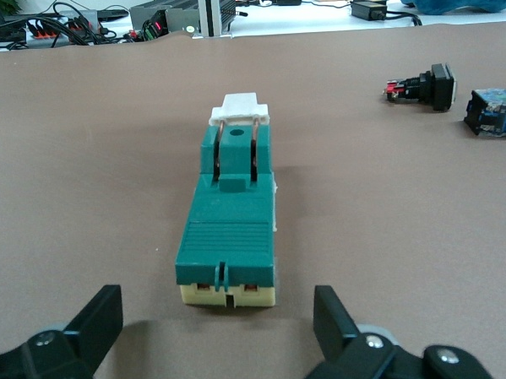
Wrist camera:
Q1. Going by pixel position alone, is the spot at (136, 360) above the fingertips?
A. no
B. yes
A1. A

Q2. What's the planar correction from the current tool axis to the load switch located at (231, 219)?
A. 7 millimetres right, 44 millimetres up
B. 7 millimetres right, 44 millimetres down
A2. A

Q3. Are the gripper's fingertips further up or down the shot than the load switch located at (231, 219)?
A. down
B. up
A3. A

